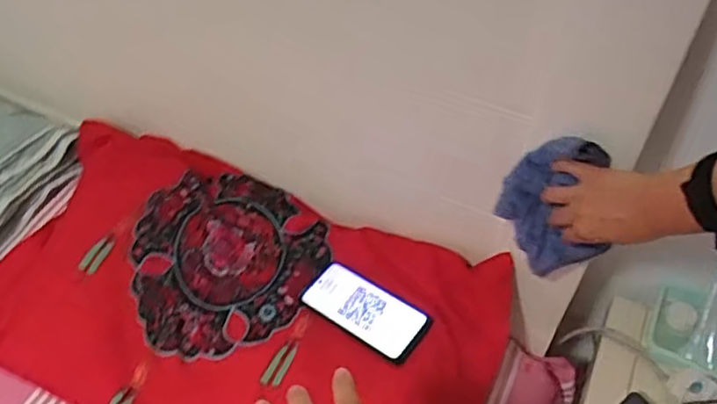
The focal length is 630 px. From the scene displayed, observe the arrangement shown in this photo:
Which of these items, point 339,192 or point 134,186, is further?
point 339,192

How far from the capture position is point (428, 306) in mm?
798

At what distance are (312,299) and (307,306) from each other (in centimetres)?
1.2

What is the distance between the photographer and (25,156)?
986mm

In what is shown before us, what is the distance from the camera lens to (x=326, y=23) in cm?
103.3

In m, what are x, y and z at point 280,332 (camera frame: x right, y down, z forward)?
(-0.099, 0.166, 0.796)

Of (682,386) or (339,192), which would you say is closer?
(682,386)

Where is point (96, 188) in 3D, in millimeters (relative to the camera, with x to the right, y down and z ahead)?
(-407, -21, 975)

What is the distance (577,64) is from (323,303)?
430 mm

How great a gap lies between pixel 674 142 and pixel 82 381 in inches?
29.70

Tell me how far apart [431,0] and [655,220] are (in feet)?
1.397

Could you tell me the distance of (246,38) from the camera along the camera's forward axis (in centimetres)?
114.0

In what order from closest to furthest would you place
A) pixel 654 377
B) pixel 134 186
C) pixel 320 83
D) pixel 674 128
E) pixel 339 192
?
1. pixel 674 128
2. pixel 654 377
3. pixel 134 186
4. pixel 320 83
5. pixel 339 192

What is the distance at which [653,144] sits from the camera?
1.943ft

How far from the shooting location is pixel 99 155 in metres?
1.000

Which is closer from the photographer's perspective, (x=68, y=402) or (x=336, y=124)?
(x=68, y=402)

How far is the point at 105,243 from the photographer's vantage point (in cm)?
87.7

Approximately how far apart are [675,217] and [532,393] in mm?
416

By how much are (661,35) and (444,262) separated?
1.192 ft

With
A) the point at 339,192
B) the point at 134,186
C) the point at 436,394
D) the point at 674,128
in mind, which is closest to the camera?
the point at 674,128

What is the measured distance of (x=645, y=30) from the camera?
664mm

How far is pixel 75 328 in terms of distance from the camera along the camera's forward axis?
0.841 metres

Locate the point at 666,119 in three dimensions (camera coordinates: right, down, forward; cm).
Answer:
(27.7, -7.5, 56.5)
